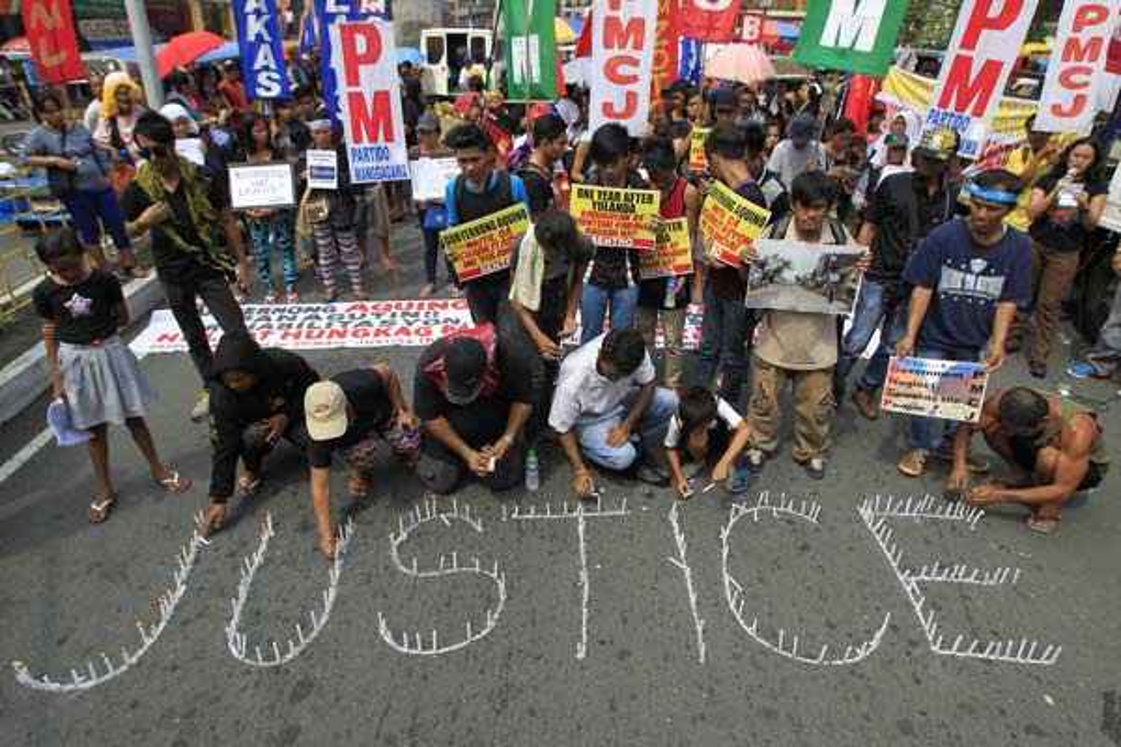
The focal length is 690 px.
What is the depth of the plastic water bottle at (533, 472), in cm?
437.9
